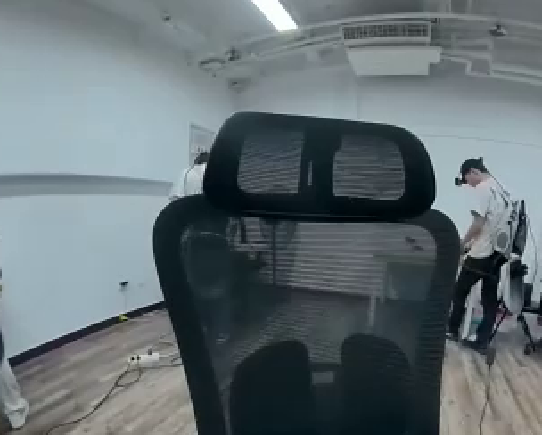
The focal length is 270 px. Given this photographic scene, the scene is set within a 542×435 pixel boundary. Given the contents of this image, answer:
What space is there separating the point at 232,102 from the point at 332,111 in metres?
1.523

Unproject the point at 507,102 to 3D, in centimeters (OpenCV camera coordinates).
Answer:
(260.4, -160.7, 251.7)

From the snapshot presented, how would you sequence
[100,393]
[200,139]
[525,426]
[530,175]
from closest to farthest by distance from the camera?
[525,426], [100,393], [530,175], [200,139]

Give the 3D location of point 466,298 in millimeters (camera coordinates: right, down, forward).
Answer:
(1724, 629, 1911)

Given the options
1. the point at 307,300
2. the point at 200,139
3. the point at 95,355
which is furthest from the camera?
the point at 200,139

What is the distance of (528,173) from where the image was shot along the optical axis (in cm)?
234.3

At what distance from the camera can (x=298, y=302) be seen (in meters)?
0.405

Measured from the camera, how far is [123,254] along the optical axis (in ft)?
9.347

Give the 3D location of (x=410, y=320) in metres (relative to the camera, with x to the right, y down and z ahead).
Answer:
(0.238, 0.167, 0.395)

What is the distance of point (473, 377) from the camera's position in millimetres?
1265

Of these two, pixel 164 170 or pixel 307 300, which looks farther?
pixel 164 170

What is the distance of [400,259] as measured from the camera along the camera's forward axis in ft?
1.403

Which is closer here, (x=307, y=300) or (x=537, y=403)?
(x=307, y=300)

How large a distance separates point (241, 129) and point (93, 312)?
286.6 cm

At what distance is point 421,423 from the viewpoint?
1.094 feet

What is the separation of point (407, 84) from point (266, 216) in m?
3.590

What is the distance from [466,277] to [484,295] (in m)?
0.242

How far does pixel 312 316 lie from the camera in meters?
0.397

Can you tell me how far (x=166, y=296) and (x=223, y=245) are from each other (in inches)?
4.62

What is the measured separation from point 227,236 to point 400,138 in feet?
1.067

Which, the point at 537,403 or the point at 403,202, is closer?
the point at 403,202

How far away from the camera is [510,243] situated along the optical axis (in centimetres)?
154.1

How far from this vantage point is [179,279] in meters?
0.411
